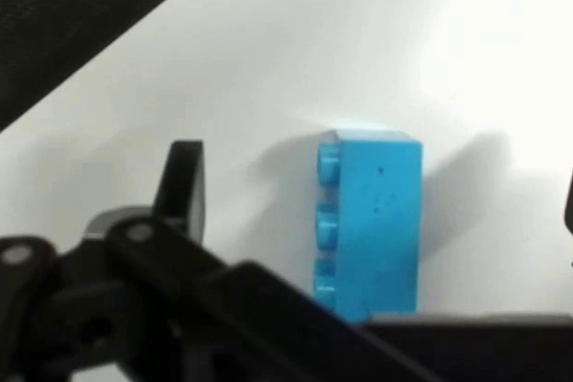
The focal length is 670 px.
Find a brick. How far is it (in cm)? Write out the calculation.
Pixel: (378, 228)
Opposite edges: (316, 225), (420, 228)
Size in pixels = sqrt((420 - 316)^2 + (228 - 225)^2) = 104 px
Physical size: about 2.5 cm
Distance from the camera = focal length * physical size / size in pixels = 670 * 2.5 / 104 = 16.1 cm
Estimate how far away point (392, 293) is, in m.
0.16
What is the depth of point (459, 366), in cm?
8.3
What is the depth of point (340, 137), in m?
0.17
